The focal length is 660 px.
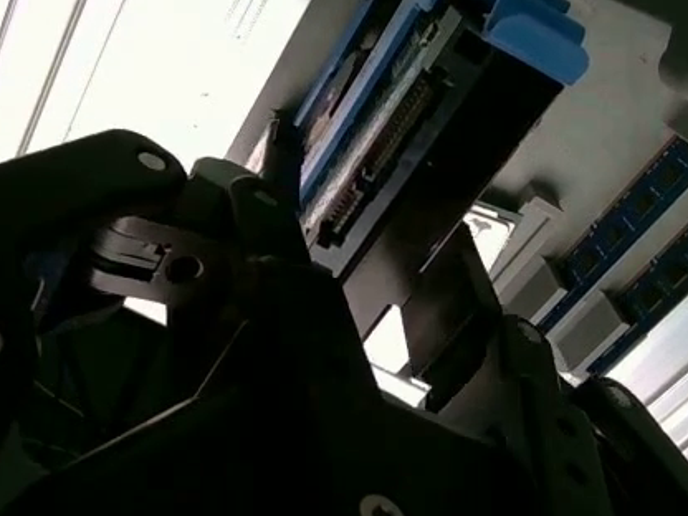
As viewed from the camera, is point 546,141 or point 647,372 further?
point 647,372

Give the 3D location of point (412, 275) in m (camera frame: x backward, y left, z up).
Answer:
(-0.134, -0.014, -0.004)

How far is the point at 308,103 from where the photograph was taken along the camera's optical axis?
258 millimetres

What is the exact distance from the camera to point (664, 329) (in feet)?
1.114

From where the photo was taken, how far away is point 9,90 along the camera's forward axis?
0.270m

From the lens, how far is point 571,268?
29.8 cm

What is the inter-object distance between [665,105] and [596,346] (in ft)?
0.358

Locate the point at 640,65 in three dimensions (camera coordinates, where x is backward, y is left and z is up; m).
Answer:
(-0.262, -0.117, 0.076)

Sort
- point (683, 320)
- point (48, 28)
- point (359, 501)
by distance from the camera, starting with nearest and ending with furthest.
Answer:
point (359, 501)
point (48, 28)
point (683, 320)

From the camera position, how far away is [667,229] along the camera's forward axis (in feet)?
0.987

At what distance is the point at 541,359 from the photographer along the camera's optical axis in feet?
0.378

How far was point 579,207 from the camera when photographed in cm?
29.4

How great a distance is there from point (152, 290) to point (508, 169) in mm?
205

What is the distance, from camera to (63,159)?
9.7 cm

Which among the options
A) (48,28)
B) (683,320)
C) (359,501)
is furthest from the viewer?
(683,320)

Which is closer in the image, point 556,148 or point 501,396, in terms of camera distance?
point 501,396

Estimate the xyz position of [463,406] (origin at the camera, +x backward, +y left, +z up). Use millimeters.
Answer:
(-114, -20, -25)

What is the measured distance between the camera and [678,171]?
266 millimetres

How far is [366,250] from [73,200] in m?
0.060

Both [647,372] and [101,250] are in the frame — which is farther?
[647,372]

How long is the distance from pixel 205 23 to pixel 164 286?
0.584 feet

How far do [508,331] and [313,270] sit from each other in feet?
0.130

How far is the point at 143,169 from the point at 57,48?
0.193m
